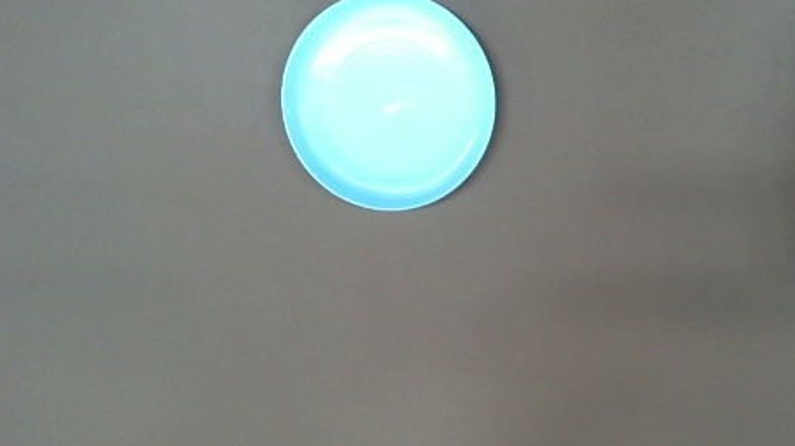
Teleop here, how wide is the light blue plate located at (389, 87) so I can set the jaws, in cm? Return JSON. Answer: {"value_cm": 18.5}
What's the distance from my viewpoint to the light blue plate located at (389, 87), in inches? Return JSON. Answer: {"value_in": 23.1}
